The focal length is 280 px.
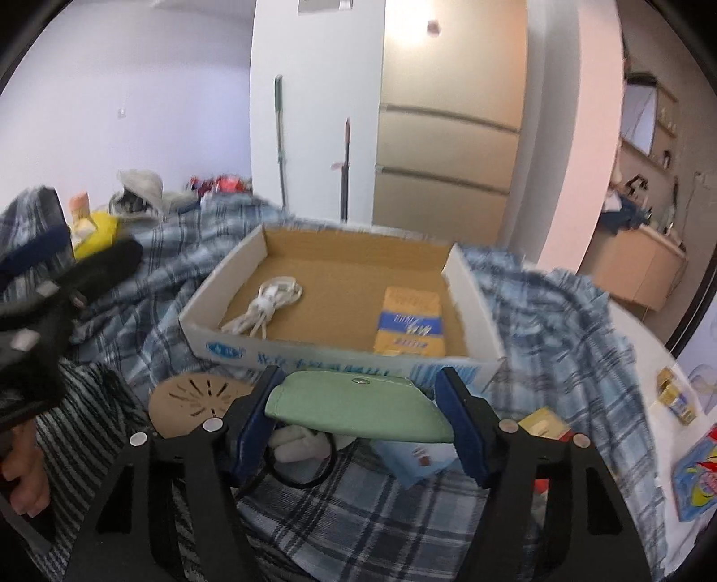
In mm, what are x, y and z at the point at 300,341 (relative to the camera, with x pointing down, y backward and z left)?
(36, -231, 49)

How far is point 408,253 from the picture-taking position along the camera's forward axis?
12.73 inches

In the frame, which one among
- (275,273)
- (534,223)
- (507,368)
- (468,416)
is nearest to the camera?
(468,416)

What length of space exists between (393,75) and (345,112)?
2.065 ft

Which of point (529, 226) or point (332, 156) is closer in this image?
point (529, 226)

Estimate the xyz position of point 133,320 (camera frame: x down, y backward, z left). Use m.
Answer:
(0.021, -0.203, 0.219)

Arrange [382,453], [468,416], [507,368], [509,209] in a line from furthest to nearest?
1. [509,209]
2. [507,368]
3. [382,453]
4. [468,416]

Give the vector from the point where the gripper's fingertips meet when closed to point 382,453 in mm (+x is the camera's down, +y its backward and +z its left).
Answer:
(54, -14, -14)

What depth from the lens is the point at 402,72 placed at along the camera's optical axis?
71.2cm

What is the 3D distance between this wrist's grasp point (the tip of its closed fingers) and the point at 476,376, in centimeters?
9.8

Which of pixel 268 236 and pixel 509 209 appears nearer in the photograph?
pixel 268 236

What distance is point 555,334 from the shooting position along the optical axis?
0.794ft

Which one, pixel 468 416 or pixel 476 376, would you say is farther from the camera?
pixel 476 376

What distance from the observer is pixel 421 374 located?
17.9cm

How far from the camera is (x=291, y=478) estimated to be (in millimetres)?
138

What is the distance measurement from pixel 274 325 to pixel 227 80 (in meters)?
3.522

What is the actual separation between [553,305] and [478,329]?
0.427ft

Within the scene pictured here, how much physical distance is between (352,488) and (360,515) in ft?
0.061

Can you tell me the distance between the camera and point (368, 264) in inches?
13.12

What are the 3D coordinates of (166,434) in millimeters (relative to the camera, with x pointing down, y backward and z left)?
(75, -112, 105)

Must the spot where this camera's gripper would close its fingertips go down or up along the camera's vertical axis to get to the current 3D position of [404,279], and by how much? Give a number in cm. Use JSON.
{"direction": "up", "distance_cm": 6.0}

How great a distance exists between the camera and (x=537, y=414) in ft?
0.499

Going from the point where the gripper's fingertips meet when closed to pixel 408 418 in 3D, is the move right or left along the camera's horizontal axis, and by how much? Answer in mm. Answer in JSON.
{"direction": "right", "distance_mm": 18}

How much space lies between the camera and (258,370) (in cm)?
19.4

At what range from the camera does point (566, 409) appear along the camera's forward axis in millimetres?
172

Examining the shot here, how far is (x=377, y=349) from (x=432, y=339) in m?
0.045

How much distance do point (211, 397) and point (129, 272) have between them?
0.095 meters
